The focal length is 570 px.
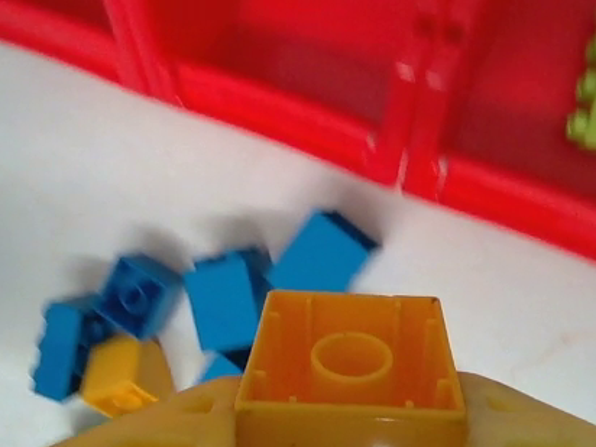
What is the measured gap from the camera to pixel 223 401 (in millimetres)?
83

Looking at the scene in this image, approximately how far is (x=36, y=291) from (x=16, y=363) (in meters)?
0.04

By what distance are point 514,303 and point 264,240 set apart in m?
0.12

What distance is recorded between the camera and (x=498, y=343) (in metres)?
0.25

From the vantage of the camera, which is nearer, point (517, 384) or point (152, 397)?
point (517, 384)

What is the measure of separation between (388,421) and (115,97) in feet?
0.91

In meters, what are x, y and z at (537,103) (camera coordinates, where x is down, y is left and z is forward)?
(-0.052, -0.105, 0.239)

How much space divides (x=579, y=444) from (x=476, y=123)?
19.9cm

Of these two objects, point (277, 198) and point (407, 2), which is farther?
point (277, 198)

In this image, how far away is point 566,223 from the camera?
0.20m

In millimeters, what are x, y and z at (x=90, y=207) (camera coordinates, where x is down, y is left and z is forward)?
(-9, 112, 317)

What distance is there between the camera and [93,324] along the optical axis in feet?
0.98

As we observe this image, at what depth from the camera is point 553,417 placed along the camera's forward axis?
7.4 cm

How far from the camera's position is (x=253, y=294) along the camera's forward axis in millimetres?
255

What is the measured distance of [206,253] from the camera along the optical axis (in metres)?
0.30

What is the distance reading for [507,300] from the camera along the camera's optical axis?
0.821 ft

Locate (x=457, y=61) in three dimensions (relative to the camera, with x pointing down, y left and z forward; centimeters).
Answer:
(-5.2, -5.1, 17.7)

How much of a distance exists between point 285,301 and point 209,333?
0.17 metres

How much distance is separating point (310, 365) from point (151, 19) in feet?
0.59

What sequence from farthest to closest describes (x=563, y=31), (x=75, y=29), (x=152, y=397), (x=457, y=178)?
(x=152, y=397)
(x=75, y=29)
(x=563, y=31)
(x=457, y=178)

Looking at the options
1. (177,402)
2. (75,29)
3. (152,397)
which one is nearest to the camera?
(177,402)

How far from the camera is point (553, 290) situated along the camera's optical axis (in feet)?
0.80

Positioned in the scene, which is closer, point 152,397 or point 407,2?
point 407,2
